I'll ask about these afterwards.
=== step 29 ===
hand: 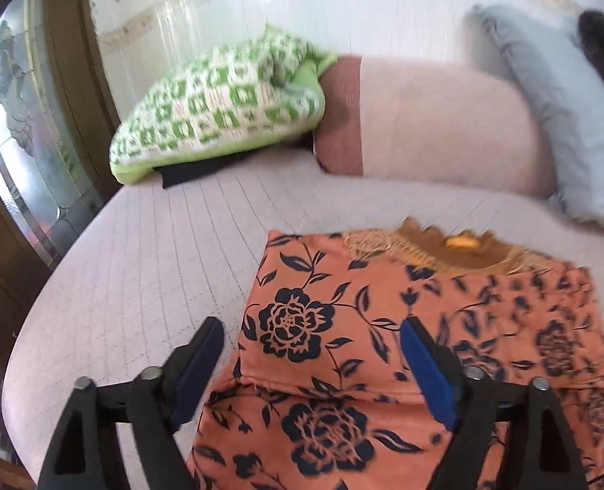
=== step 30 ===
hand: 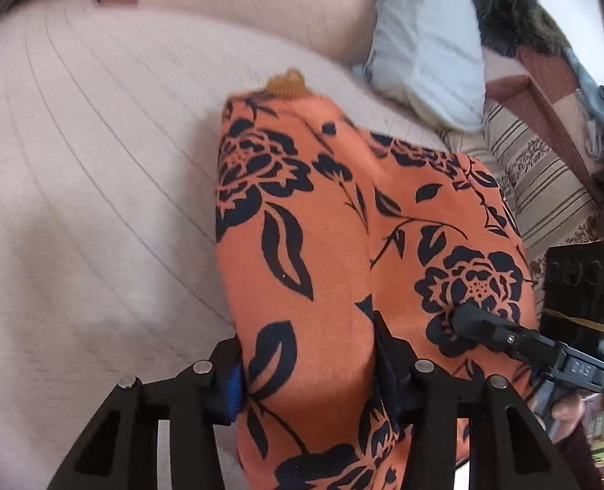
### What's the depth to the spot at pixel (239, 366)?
85 millimeters

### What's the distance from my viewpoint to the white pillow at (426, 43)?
291 millimeters

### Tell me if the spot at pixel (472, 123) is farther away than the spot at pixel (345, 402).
Yes

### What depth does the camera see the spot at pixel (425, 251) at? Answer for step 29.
293 millimeters

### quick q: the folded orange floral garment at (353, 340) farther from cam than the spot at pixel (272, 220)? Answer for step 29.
No

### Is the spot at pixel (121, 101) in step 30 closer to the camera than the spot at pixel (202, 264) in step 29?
Yes

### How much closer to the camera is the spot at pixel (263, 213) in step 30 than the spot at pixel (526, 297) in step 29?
113 millimeters

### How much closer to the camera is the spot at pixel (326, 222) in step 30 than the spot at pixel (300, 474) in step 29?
40 millimeters

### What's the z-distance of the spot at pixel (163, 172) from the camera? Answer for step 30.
148 millimeters

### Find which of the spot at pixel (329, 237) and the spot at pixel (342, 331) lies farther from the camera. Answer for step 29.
The spot at pixel (329, 237)

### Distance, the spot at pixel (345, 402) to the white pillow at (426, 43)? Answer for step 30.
473 millimeters

